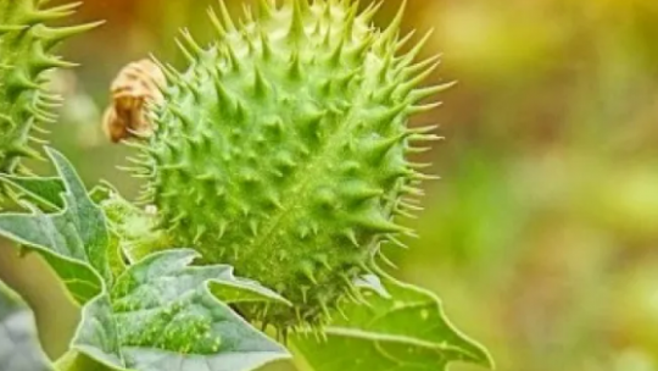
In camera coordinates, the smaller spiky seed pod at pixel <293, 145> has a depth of thirty-four centimetres.
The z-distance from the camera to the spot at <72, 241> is thirty-one centimetres.
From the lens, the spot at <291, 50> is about thirty-five centimetres away.
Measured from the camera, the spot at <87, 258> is thirty-two centimetres away.
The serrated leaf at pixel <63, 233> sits thirty-one centimetres from the camera.
